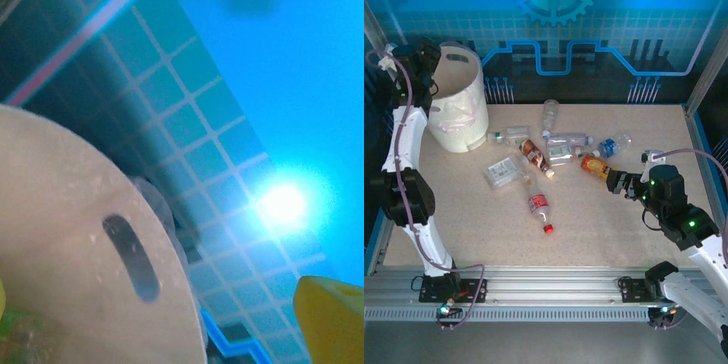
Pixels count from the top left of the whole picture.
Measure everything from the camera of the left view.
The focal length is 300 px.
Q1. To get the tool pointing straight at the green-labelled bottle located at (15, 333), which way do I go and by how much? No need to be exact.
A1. Left: 130 millimeters, then down: 193 millimeters

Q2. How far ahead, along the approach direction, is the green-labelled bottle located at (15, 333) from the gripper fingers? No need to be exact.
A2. 119 millimeters

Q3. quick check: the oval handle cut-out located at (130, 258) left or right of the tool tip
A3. Left

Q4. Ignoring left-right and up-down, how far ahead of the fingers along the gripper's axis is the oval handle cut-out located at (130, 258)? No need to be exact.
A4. 145 millimeters

